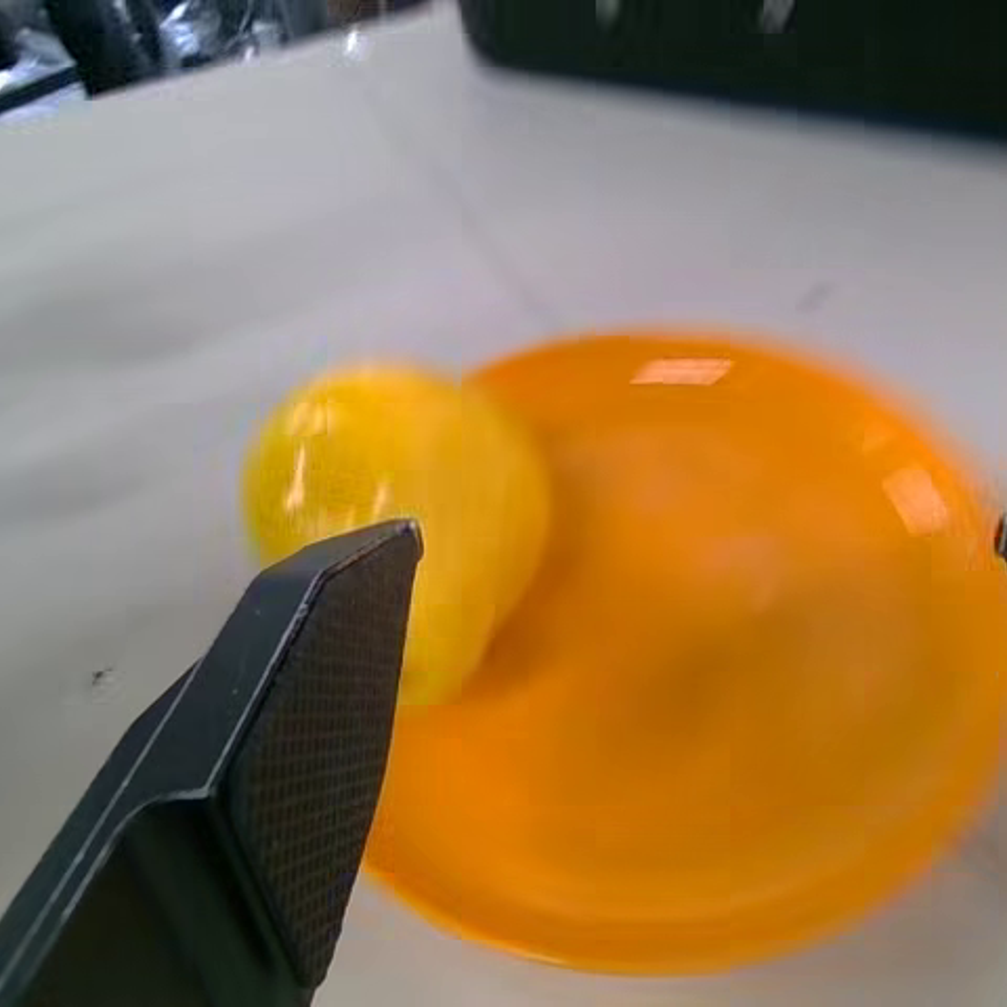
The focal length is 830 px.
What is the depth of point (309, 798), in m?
0.069
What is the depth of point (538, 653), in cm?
22.6
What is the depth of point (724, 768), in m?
0.201
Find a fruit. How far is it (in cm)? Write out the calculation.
Pixel: (370, 445)
Edges: (295, 393), (508, 613)
Span in pixels = √((508 - 295)² + (613 - 393)²) = 306 px
Actual span ≈ 7.8 cm
Distance = focal length × actual span / span in pixels = 830 × 7.8 / 306 = 21.2 cm
